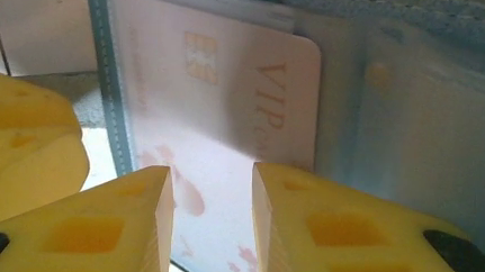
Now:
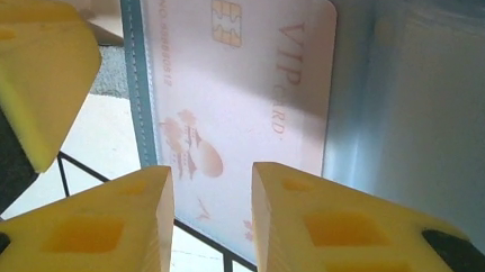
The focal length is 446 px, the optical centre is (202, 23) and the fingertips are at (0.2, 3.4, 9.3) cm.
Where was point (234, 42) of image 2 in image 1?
[210, 78]
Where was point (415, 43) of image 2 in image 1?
[412, 92]
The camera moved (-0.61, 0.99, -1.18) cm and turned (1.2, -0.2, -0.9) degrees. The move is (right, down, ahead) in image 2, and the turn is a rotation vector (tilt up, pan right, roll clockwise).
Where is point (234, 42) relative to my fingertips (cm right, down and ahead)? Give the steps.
Same point in image 1: (210, 78)
Lens distortion: small
Corrected for the turn = (210, 78) rotated by (-1.2, 0.2, 0.9) degrees = (211, 88)
Shift in y = 88 − 42 = 46 px
Pixels from centre = 88 − 23 = 65 px
Depth = (focal length × move down − pixels from centre × move ahead) ÷ shift = (446 × 0.99 − 65 × (-1.18)) ÷ 46 = (441.54 − (-76.7)) ÷ 46 = 518.24 ÷ 46 = 11.3 cm
Right of the camera = (x − centre x) × depth ÷ focal length = (234 − 202) × 11.3 ÷ 446 = 0.8 cm
Down from the camera = (y − centre y) × depth ÷ focal length = (42 − 23) × 11.3 ÷ 446 = 0.5 cm
Offset = (right, down, depth) − fingertips = (0.8, 0.5, 11.3) − (0.2, 3.4, 9.3) = (0.6, -2.9, 2.0) cm
Between the fingers? no
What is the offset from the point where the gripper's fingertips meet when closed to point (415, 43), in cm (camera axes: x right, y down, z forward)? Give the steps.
Same point in image 1: (412, 92)
Lens distortion: small
Corrected for the turn = (412, 92) rotated by (-1.2, 0.2, 0.9) degrees = (413, 105)
Shift in y = 105 − 43 = 62 px
Pixels from centre = 105 − 23 = 82 px
Depth = (focal length × move down − pixels from centre × move ahead) ÷ shift = (446 × 0.99 − 82 × (-1.18)) ÷ 62 = (441.54 − (-96.76)) ÷ 62 = 538.3 ÷ 62 = 8.7 cm
Right of the camera = (x − centre x) × depth ÷ focal length = (415 − 202) × 8.7 ÷ 446 = 4.2 cm
Down from the camera = (y − centre y) × depth ÷ focal length = (43 − 23) × 8.7 ÷ 446 = 0.4 cm
Offset = (right, down, depth) − fingertips = (4.2, 0.4, 8.7) − (0.2, 3.4, 9.3) = (4.0, -3.0, -0.6) cm
Between the fingers? no
